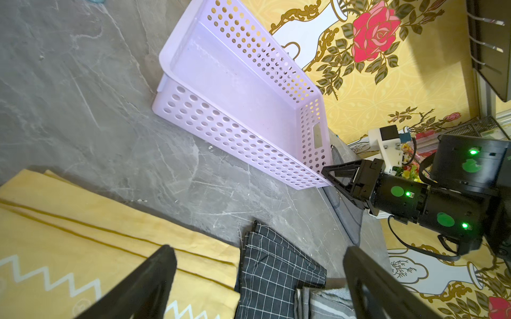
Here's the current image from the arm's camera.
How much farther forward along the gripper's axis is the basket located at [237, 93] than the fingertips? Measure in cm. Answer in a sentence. That'd be 31.6 centimeters.
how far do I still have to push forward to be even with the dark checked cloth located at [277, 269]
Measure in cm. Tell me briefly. Still 11.0 centimeters.
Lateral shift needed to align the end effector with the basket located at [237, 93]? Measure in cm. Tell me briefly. Probably 4.1 centimeters left.
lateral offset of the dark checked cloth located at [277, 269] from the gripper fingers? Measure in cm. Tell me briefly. 3.2 centimeters right, roughly.
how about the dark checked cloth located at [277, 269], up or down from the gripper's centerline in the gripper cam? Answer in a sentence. It has to go down to point at the dark checked cloth located at [277, 269].
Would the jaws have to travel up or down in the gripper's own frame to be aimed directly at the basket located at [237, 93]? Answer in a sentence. To aim directly at the basket located at [237, 93], the end effector must shift, in its own frame, up.
